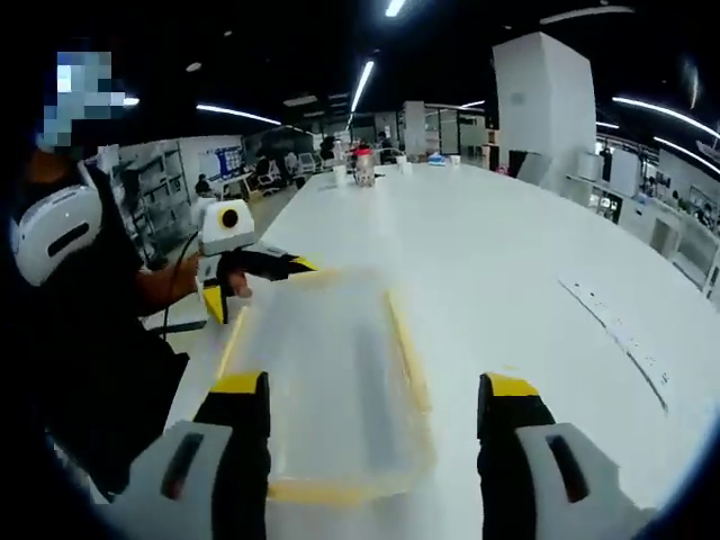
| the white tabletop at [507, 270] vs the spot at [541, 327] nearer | The spot at [541, 327] |
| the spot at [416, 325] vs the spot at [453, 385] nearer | The spot at [453, 385] |
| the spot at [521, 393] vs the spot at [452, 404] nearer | The spot at [521, 393] |
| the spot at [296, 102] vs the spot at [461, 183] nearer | The spot at [461, 183] |
